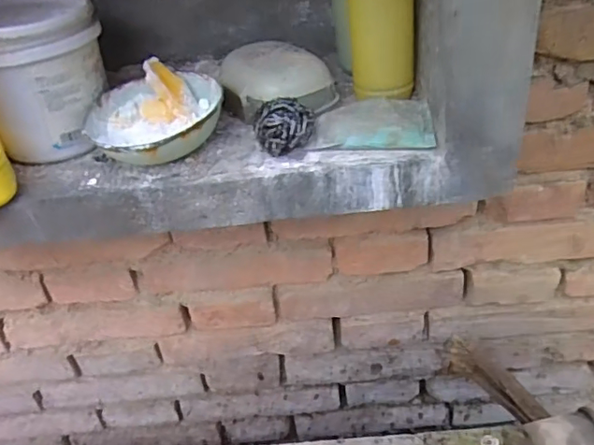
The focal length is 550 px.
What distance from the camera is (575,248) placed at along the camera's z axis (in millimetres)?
670

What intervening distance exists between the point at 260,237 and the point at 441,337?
11.56 inches

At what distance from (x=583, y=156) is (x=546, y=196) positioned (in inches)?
2.32

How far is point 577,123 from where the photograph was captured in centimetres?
57.8

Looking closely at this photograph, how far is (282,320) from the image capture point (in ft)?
2.42

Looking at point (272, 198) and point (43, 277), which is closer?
point (272, 198)

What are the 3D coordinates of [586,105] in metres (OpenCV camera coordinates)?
(0.302, -0.122, 0.566)

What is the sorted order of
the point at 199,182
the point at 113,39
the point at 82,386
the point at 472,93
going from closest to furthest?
the point at 472,93, the point at 199,182, the point at 113,39, the point at 82,386

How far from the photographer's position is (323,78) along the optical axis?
0.53 meters

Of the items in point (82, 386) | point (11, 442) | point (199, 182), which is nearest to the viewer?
point (199, 182)

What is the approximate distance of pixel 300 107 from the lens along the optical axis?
47.9 centimetres

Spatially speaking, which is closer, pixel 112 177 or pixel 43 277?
pixel 112 177

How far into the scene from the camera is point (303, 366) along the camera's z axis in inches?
30.96

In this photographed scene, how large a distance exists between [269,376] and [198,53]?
0.46 metres

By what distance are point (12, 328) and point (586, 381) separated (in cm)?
82.1

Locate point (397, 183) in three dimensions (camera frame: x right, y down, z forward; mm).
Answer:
(86, -33, 470)

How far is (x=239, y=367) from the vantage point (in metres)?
0.79

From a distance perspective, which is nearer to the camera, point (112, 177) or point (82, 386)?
point (112, 177)

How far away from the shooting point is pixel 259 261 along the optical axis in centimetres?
68.3

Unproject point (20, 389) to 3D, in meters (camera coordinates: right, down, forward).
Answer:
(-0.406, 0.245, 0.814)

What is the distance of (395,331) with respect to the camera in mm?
744

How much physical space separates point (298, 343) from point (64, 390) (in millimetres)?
355

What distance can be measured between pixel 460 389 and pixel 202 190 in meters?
0.56
